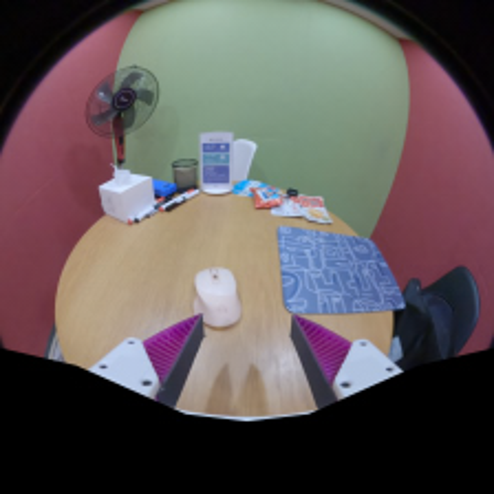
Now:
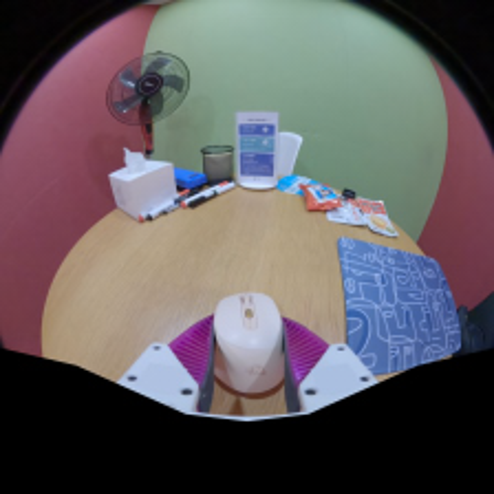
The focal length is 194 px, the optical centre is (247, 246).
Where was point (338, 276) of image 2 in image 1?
[276, 252]
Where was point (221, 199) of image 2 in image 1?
[189, 203]
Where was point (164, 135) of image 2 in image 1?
[132, 144]
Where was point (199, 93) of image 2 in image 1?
[166, 104]
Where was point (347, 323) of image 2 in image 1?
[282, 280]
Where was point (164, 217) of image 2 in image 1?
[147, 219]
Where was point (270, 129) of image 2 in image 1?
[226, 146]
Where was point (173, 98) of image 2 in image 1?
[143, 111]
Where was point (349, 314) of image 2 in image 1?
[284, 274]
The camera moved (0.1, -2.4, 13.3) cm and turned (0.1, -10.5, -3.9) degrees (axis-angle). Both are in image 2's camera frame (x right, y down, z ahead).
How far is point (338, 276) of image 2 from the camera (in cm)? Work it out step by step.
In image 1: (276, 252)
Lens distortion: too large to triangulate
Depth by eye ≈ 25.9 cm
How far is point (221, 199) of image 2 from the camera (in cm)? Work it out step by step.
In image 1: (189, 203)
Lens distortion: small
With the camera's turn undone = (189, 203) rotated by (-0.1, 10.5, 3.9) degrees = (229, 202)
Disparity in x = 229 - 221 = 8 px, too small to triangulate
Depth by eye ≈ 43.5 cm
